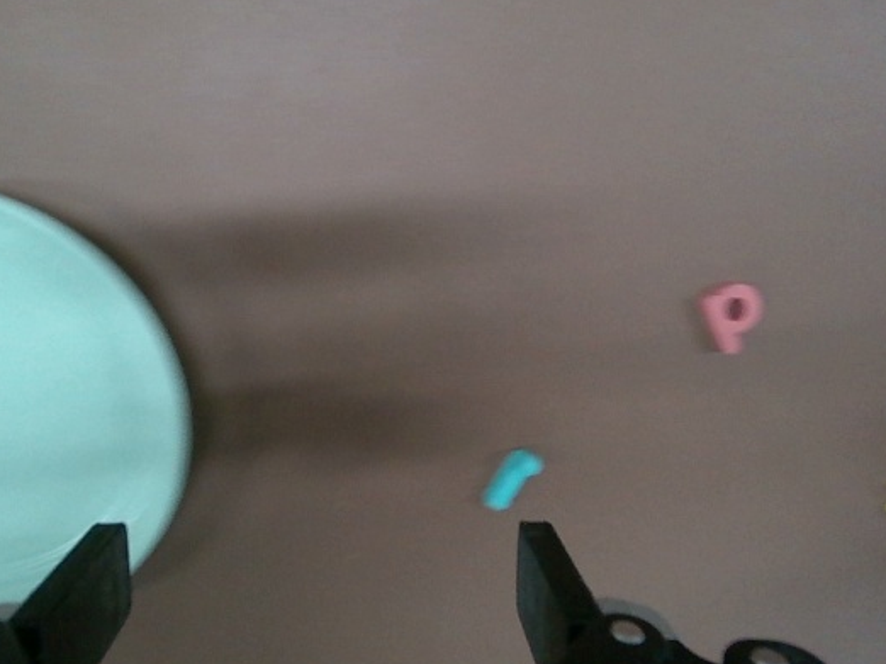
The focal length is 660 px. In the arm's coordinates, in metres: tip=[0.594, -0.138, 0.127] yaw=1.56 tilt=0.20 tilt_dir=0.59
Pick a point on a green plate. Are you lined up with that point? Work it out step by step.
Green plate: pixel (5, 398)
Spot straight below the gripper: (309, 352)
Offset right in the image: about -0.130 m
Offset up in the image: about -0.010 m
Image right, in the arm's axes = (cos(yaw), sin(yaw)) = (cos(1.56), sin(1.56)) = (0.011, 1.000)
Image up, in the arm's axes = (-sin(yaw), cos(yaw)) = (-1.000, 0.011)
Move = offset right * image right + offset up * image up = -0.130 * (0.011, 1.000) + (-0.010) * (-1.000, 0.011) = (0.009, -0.130) m
Goal = tip + move = (0.594, -0.138) + (0.009, -0.130) = (0.603, -0.268) m
Distance to move = sqrt(0.009^2 + (-0.130)^2) = 0.130 m
Lined up (within 0.02 m)? 0.130 >= 0.02, so no
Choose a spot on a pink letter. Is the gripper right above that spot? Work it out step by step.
Pink letter: pixel (732, 306)
Spot straight below the gripper: (309, 352)
Offset right in the image: about 0.204 m
Offset up in the image: about 0.010 m
Image right, in the arm's axes = (cos(yaw), sin(yaw)) = (cos(1.56), sin(1.56)) = (0.011, 1.000)
Image up, in the arm's axes = (-sin(yaw), cos(yaw)) = (-1.000, 0.011)
Move = offset right * image right + offset up * image up = 0.204 * (0.011, 1.000) + 0.010 * (-1.000, 0.011) = (-0.008, 0.204) m
Goal = tip + move = (0.594, -0.138) + (-0.008, 0.204) = (0.586, 0.066) m
Distance to move = sqrt((-0.008)^2 + 0.204^2) = 0.204 m
Lined up (within 0.02 m)? 0.204 >= 0.02, so no
